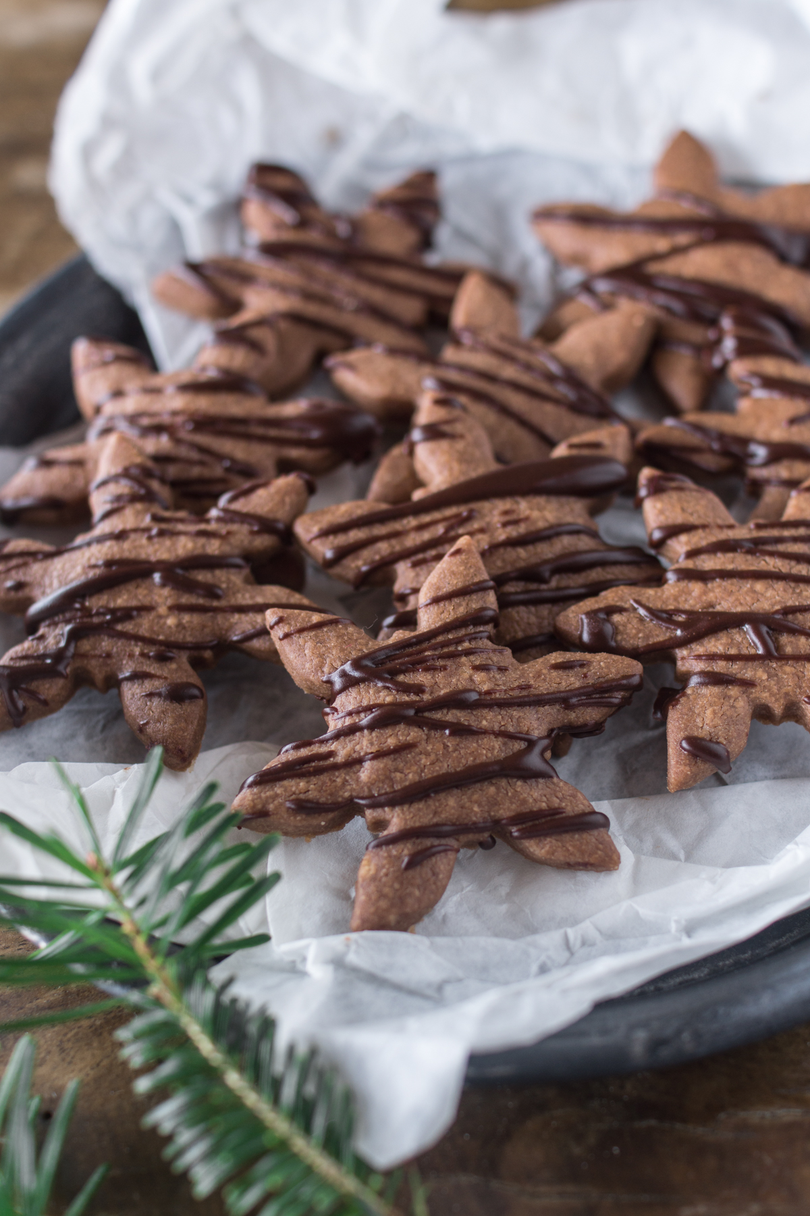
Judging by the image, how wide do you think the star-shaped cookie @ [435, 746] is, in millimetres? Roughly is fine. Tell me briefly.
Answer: About 70 mm across.
